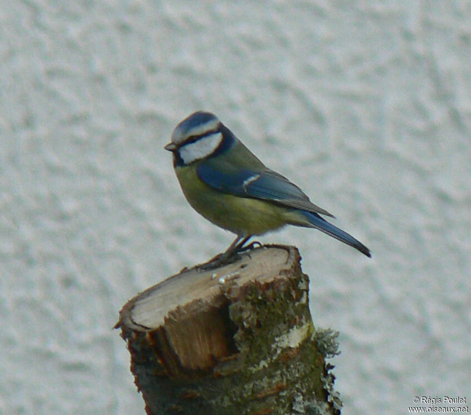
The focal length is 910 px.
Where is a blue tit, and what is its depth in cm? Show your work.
Pixel: (239, 186)
Opposite edges: (172, 139), (369, 256)
Apparent size = sqrt((369 - 172)**2 + (256 - 139)**2) = 229 px
Actual size ~ 11.0 cm
Depth = focal length * actual size / apparent size = 910 * 11.0 / 229 = 43.7 cm
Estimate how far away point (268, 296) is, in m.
0.314
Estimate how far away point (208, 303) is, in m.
0.311
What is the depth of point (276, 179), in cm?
43.2
